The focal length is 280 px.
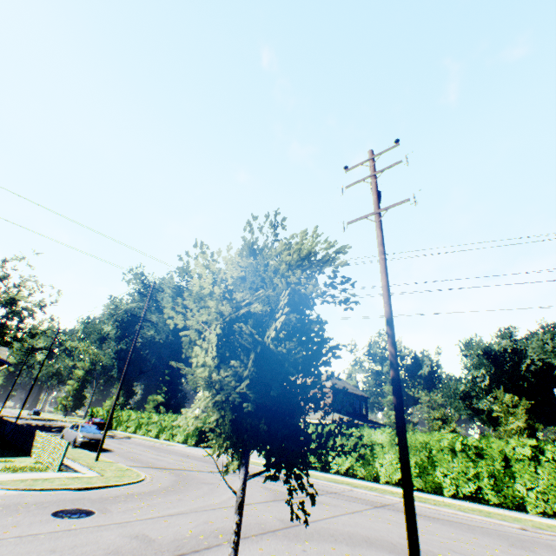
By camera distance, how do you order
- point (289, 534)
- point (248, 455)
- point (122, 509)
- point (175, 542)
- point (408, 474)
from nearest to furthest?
point (248, 455) < point (408, 474) < point (175, 542) < point (289, 534) < point (122, 509)

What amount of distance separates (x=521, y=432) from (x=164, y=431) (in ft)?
135

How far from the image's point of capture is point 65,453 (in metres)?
13.2

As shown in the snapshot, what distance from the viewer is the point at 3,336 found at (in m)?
45.8

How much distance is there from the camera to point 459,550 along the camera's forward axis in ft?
26.9

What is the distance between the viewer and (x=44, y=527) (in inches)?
278

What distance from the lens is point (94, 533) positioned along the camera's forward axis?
276 inches

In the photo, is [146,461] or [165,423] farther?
[165,423]

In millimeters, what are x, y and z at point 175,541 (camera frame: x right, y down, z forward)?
(-2580, 6665, 7027)

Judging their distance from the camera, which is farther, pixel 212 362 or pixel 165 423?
pixel 165 423

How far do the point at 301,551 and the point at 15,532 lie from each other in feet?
22.8

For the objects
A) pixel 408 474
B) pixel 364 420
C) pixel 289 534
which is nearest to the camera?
pixel 408 474

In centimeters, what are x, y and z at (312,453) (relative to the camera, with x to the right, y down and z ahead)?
(62, 318, 502)

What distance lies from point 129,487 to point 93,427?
14.5m

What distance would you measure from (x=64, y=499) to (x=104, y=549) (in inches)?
180

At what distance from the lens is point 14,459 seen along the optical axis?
1521 cm

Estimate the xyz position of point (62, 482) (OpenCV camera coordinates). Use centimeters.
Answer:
(-853, 812, 1103)

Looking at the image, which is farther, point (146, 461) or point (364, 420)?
point (364, 420)

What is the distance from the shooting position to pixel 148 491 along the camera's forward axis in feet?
37.1

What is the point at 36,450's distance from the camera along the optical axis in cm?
1606

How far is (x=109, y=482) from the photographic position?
11711 mm

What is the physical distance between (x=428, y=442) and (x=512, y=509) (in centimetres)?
442

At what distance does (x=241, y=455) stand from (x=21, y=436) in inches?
952
